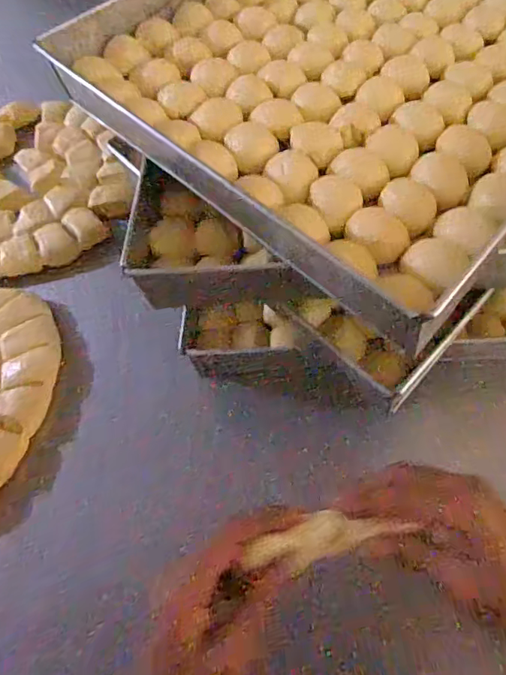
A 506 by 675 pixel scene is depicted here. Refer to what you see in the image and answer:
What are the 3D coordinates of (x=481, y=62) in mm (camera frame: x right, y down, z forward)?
(215, -258, 397)

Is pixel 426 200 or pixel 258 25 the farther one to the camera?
pixel 258 25

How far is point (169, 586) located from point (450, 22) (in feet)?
1.90

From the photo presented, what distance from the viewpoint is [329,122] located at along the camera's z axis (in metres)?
0.39

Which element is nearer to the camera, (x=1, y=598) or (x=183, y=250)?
(x=183, y=250)

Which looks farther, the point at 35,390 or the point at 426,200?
the point at 35,390

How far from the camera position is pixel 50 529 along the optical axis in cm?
51.8

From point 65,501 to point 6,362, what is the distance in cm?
14.8

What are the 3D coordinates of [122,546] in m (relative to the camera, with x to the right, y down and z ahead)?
(-0.104, 0.169, 0.507)

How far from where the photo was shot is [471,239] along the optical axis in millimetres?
315

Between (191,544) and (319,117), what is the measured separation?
1.279 feet

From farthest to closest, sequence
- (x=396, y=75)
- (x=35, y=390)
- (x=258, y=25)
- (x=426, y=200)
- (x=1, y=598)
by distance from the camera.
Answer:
(x=35, y=390) > (x=1, y=598) > (x=258, y=25) > (x=396, y=75) > (x=426, y=200)

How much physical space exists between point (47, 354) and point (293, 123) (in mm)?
352

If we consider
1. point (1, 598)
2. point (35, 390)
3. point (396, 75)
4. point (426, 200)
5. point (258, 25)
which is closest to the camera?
point (426, 200)

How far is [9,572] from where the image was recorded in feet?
1.65

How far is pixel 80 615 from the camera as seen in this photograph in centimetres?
47.5

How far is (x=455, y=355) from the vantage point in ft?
1.78

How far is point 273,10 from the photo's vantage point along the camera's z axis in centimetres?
45.5

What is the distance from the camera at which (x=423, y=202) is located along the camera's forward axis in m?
0.35

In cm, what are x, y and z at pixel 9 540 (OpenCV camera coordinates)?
(-19.8, 16.0, 51.6)

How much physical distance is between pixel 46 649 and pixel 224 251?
0.32m

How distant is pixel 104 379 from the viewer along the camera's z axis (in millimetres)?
563

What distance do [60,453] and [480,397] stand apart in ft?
1.41
